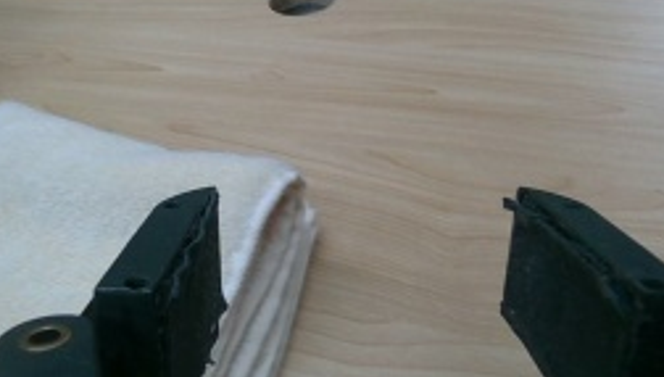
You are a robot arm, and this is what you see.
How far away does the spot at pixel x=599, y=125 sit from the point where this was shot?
29.3 cm
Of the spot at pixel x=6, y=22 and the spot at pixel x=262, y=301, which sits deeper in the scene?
the spot at pixel x=6, y=22
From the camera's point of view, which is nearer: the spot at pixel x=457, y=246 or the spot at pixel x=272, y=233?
the spot at pixel x=272, y=233
